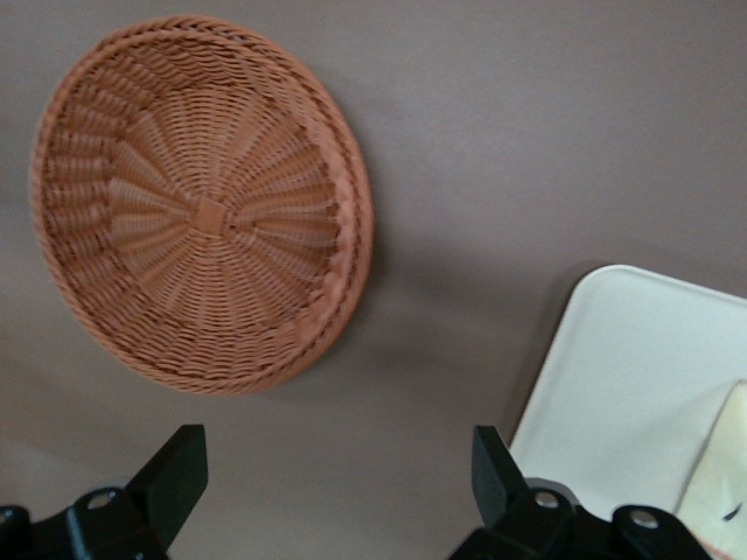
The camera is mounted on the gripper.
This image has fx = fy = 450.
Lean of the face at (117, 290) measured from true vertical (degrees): 36
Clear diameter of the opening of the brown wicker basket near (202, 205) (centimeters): 27.2
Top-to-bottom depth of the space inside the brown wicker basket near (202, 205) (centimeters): 4.4
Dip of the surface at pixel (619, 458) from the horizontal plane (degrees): 0
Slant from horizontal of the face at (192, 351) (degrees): 55
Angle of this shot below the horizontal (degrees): 74
